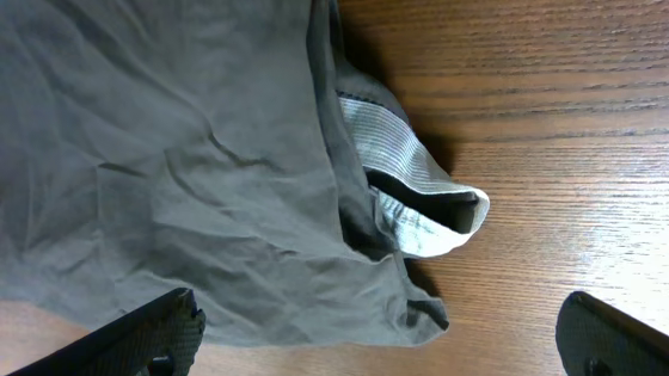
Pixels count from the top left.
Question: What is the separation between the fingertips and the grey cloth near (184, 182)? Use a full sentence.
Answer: The gap between the jaw tips and the grey cloth is about 6.6 inches.

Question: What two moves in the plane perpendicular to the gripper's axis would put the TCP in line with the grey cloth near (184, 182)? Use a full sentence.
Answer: The in-plane displacement from the gripper axis to the grey cloth near (184, 182) amounts to 4.3 inches left and 1.0 inches down.

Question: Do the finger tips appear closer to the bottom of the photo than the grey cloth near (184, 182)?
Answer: Yes.

